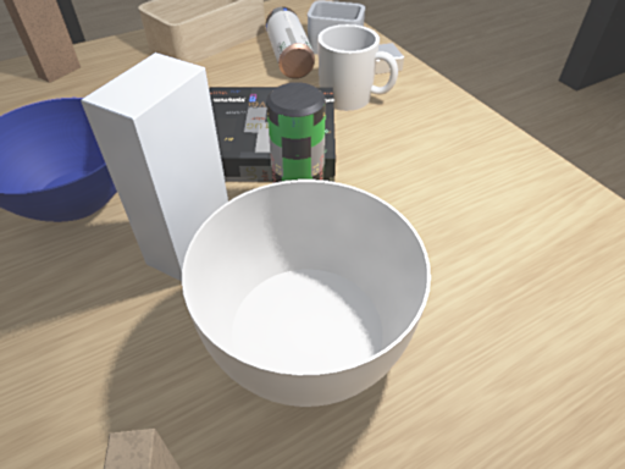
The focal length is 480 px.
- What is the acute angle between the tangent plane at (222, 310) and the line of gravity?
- 28°.
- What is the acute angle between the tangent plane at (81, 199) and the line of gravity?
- 17°.
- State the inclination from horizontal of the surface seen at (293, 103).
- 1°.
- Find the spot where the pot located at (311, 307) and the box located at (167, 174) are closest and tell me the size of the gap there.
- 3.6 cm.
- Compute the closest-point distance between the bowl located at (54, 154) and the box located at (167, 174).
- 5.4 cm.
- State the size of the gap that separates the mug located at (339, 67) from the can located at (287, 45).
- 3.0 cm.
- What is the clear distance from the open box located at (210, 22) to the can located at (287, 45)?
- 2.4 cm.
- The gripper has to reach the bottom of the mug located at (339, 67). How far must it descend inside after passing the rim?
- 8.2 cm.
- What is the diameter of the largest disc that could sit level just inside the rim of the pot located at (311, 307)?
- 17.5 cm.
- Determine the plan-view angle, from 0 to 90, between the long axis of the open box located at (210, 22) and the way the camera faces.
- 44°.
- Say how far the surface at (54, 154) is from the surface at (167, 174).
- 25.4 cm.
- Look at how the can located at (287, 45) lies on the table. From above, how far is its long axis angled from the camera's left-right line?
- 78°.
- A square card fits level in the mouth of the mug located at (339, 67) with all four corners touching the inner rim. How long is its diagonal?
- 6.9 cm.
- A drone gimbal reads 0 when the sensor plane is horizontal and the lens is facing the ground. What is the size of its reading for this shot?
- 43°.
